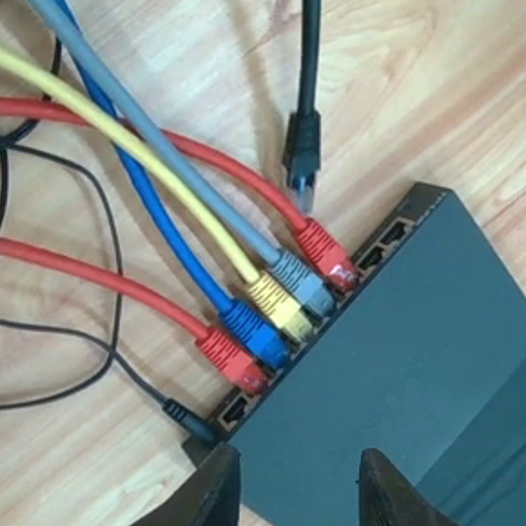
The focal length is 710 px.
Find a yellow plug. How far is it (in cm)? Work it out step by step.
Position in the image: (272, 298)
Endpoints: (253, 281), (309, 336)
Span in the image = √((309 − 253)² + (336 − 281)²) = 78 px
Physical span ≈ 3.3 cm
Distance = focal length × physical span / span in the image = 710 × 3.3 / 78 = 30.0 cm
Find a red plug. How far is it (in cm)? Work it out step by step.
Position in the image: (227, 356)
Endpoints: (207, 335), (261, 389)
Span in the image = √((261 − 207)² + (389 − 335)²) = 76 px
Physical span ≈ 3.1 cm
Distance = focal length × physical span / span in the image = 710 × 3.1 / 76 = 29.0 cm
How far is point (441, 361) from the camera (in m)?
0.33
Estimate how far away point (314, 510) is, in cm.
32.3
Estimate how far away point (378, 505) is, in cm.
11.5
